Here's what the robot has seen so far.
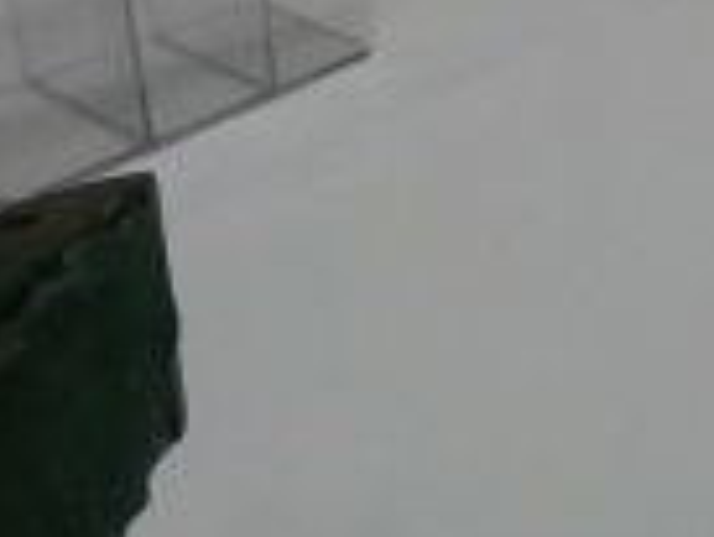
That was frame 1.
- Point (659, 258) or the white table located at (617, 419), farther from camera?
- I think point (659, 258).
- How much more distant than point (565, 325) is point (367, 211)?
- Roughly 4.3 centimetres farther from the camera.
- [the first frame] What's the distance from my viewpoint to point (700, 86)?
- 34.0 centimetres or so.
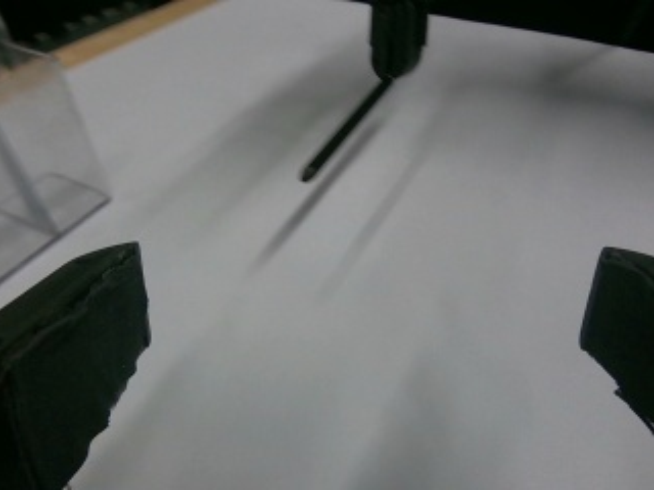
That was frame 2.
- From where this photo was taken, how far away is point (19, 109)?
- About 20.5 centimetres from the camera.
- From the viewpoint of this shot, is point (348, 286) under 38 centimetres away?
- Yes.
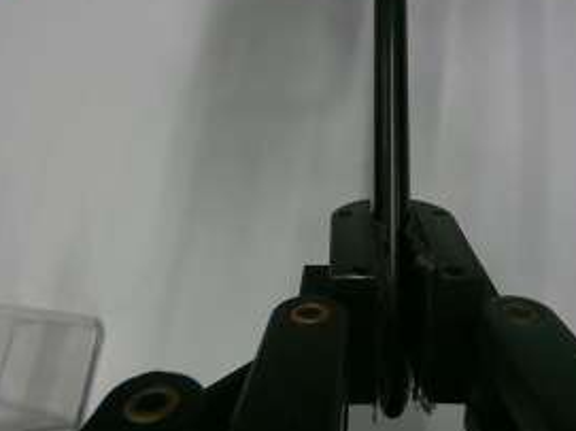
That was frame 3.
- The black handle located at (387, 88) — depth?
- 8.8 centimetres or so.
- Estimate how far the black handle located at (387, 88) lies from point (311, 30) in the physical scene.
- approx 12.8 centimetres
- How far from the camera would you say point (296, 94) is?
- Roughly 19.6 centimetres.
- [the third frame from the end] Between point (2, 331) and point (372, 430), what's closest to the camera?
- The closer one is point (2, 331).
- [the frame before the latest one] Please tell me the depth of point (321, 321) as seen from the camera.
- Depth: 21.0 centimetres.
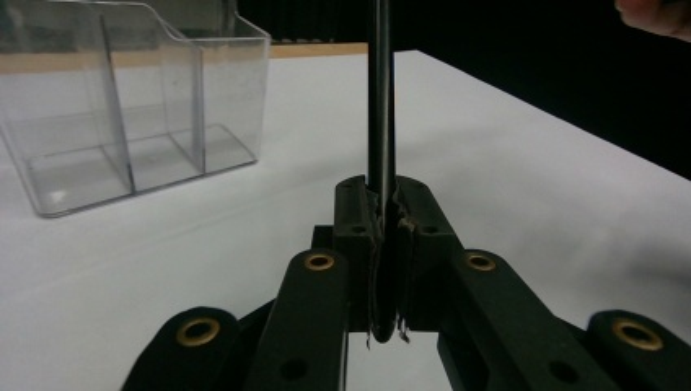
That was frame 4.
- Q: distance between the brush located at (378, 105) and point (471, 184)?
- Just about 22.9 centimetres.
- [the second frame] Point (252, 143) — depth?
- Somewhere near 32.1 centimetres.
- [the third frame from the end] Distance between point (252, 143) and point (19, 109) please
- I get 14.7 centimetres.
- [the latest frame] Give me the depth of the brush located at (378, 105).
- Somewhere near 8.7 centimetres.
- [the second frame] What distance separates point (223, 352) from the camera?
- It's about 19.8 centimetres away.
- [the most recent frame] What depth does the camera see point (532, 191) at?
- About 30.7 centimetres.
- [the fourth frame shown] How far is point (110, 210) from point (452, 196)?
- Best guess: 22.7 centimetres.
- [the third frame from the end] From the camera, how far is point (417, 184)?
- It's 28.7 centimetres away.
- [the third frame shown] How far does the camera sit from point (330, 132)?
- 18.1 centimetres or so.
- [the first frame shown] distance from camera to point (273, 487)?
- It's 21.8 centimetres away.
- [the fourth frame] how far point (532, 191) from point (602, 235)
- Around 6.1 centimetres.
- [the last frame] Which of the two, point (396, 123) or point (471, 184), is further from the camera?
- I think point (396, 123).
